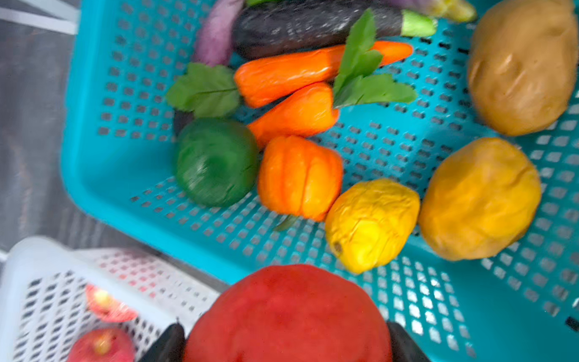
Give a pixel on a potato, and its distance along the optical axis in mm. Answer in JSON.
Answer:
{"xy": [523, 60], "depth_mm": 184}

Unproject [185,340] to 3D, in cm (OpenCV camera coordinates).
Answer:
(-3.4, 4.8, 9.2)

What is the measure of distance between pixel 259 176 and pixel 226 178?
0.028 metres

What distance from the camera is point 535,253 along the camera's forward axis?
199mm

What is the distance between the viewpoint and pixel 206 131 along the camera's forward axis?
198 millimetres

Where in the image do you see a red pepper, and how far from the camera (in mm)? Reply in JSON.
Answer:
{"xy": [289, 351], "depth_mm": 73}

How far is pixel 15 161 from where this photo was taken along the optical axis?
1.113 feet

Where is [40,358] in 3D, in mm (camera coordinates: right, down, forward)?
(-246, 164, 275)

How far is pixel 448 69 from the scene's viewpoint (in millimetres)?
236

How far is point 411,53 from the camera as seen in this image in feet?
0.764

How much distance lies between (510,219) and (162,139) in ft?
0.896

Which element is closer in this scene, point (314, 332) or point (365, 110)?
point (314, 332)

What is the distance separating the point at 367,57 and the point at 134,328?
1.196 ft

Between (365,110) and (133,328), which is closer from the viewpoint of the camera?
(365,110)

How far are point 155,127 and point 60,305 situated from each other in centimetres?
19.1

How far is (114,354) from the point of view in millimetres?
295

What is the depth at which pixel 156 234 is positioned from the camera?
187 mm

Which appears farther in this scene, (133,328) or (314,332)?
(133,328)

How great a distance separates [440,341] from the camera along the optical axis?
176 millimetres
